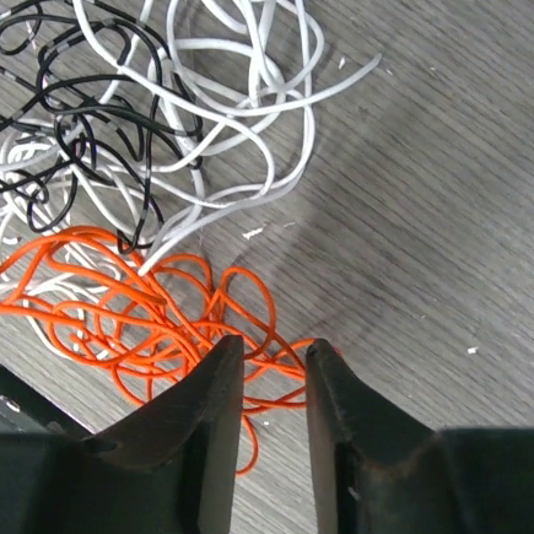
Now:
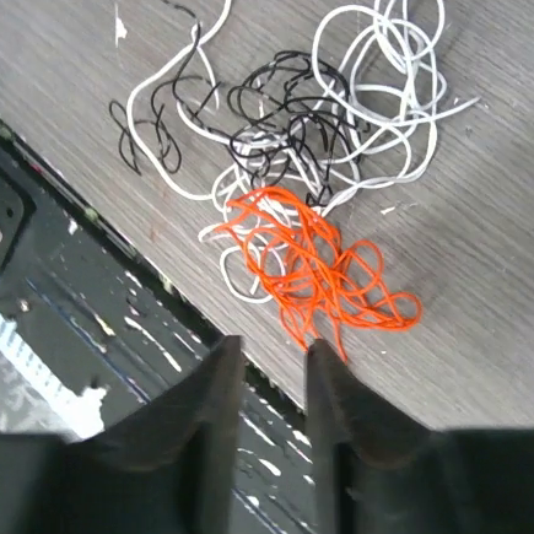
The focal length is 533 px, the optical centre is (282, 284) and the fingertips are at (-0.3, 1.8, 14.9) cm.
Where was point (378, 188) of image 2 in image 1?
[234, 206]
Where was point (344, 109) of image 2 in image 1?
[155, 95]
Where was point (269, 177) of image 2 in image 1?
[53, 204]
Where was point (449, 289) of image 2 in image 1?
[348, 342]
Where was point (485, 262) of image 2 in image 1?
[397, 305]
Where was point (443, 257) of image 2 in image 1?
[338, 299]
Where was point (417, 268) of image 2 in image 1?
[303, 314]
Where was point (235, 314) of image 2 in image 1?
[60, 377]
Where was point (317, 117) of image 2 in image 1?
[110, 110]
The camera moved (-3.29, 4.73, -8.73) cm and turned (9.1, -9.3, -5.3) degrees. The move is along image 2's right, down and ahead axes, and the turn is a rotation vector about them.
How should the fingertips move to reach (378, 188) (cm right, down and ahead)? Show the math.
In image 1: (234, 206)
Lens distortion: small
With the camera's turn undone = (234, 206) rotated by (-9.1, 9.3, 5.3) degrees = (324, 291)
Shift in y = 291 - 188 = 103 px
Pixels from centre = 291 - 284 = 7 px
Depth = (focal length * move down - pixels from centre * move ahead) / shift = (533 * 4.73 - 7 * (-8.73)) / 103 = (2521.09 - (-61.11)) / 103 = 2582.2 / 103 = 25.1 cm
Right of the camera = (x - centre x) * depth / focal length = (378 - 282) * 25.1 / 533 = 4.5 cm
Down from the camera = (y - centre y) * depth / focal length = (188 - 284) * 25.1 / 533 = -4.5 cm
Offset = (right, down, depth) - fingertips = (4.5, -4.5, 25.1) - (-0.3, 1.8, 14.9) = (4.8, -6.3, 10.2) cm
Between the fingers? no
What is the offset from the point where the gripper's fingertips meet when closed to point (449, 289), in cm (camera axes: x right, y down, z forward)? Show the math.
In image 1: (348, 342)
Lens distortion: small
With the camera's turn undone = (348, 342) rotated by (-9.1, 9.3, 5.3) degrees = (432, 444)
Shift in y = 444 - 289 = 155 px
Pixels from centre = 444 - 284 = 160 px
Depth = (focal length * move down - pixels from centre * move ahead) / shift = (533 * 4.73 - 160 * (-8.73)) / 155 = (2521.09 - (-1396.8)) / 155 = 3917.89 / 155 = 25.3 cm
Right of the camera = (x - centre x) * depth / focal length = (449 - 282) * 25.3 / 533 = 7.9 cm
Down from the camera = (y - centre y) * depth / focal length = (289 - 284) * 25.3 / 533 = 0.2 cm
Offset = (right, down, depth) - fingertips = (7.9, 0.2, 25.3) - (-0.3, 1.8, 14.9) = (8.2, -1.6, 10.4) cm
Between the fingers? no
